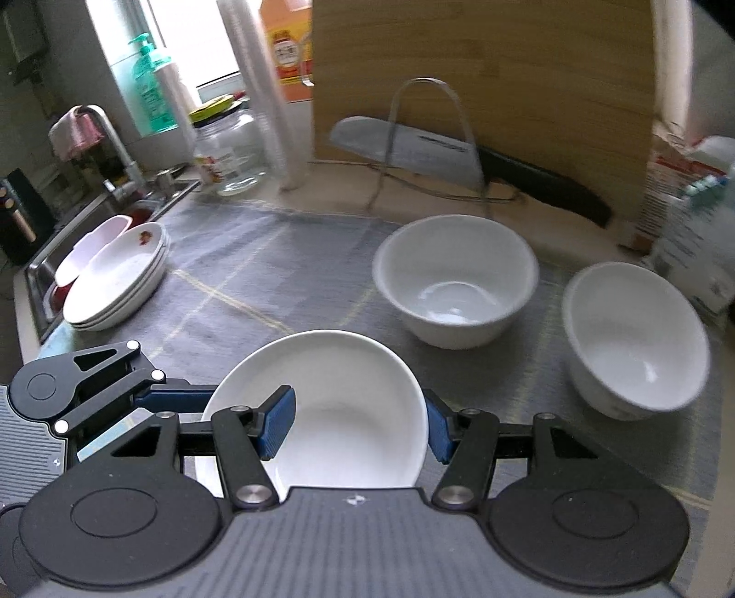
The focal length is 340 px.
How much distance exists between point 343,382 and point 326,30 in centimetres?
36.2

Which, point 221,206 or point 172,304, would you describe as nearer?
point 172,304

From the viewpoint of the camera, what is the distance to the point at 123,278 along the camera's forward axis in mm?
395

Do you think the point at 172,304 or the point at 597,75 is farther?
the point at 172,304

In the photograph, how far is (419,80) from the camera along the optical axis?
23.1 centimetres

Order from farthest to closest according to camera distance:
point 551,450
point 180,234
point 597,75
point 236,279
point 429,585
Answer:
point 180,234 → point 236,279 → point 597,75 → point 551,450 → point 429,585

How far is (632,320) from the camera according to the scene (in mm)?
188

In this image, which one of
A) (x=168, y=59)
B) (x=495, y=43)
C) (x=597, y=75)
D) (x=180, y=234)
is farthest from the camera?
(x=168, y=59)

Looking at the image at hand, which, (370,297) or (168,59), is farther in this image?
(168,59)

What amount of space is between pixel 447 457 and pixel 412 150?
0.29 m

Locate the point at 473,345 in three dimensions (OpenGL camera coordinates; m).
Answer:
(0.078, -0.019, -0.214)

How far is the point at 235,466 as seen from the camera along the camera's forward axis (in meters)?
0.07

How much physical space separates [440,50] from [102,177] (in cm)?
112.4

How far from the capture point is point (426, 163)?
29.5 cm

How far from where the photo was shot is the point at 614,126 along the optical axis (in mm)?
183

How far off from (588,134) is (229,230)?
1.366ft

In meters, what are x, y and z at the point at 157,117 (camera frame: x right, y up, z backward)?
(-0.504, 0.511, -0.654)

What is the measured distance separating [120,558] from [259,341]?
0.25 m

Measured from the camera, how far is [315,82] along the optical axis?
0.32 m

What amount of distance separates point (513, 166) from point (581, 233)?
0.340 feet

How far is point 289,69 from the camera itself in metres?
0.39

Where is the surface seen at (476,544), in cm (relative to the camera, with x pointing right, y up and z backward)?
(1.9, -3.6, -4.2)

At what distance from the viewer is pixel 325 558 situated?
41 millimetres
